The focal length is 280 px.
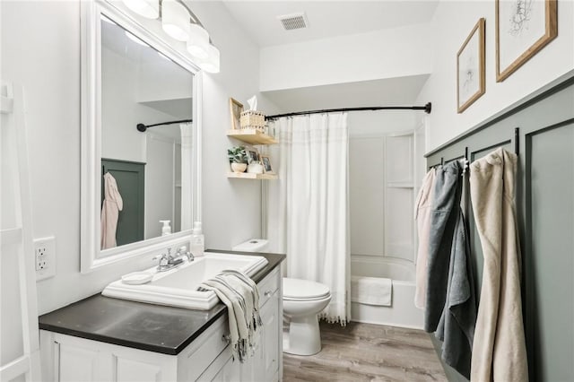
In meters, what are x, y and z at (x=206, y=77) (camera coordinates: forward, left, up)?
(1.90, 0.54, 0.76)

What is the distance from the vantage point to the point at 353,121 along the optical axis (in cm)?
362

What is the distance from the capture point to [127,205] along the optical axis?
51.6 inches

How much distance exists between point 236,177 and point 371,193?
1.97 meters

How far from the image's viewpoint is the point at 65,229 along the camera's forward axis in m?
1.03

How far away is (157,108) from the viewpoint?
1.50m

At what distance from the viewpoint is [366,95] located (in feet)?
9.70

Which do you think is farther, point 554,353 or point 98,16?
point 98,16

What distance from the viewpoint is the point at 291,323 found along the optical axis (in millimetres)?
2230

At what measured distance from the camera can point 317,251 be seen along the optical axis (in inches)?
101

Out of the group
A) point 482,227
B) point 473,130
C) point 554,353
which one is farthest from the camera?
point 473,130

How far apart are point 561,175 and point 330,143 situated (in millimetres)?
1850

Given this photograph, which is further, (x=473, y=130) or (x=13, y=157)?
(x=473, y=130)

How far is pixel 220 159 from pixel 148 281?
1.09 meters

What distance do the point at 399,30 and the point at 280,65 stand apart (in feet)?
3.62

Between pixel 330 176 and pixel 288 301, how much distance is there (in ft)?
3.66

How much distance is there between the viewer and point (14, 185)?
819 millimetres

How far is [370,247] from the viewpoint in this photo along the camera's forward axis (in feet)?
11.6

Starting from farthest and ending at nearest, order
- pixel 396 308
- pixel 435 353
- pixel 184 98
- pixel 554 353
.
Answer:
pixel 396 308 > pixel 435 353 > pixel 184 98 > pixel 554 353

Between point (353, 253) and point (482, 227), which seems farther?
point (353, 253)

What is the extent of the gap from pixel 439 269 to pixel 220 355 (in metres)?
1.12

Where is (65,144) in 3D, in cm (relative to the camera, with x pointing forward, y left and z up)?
(102, 80, 17)

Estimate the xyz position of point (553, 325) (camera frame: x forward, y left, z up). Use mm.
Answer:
(798, -753, -378)
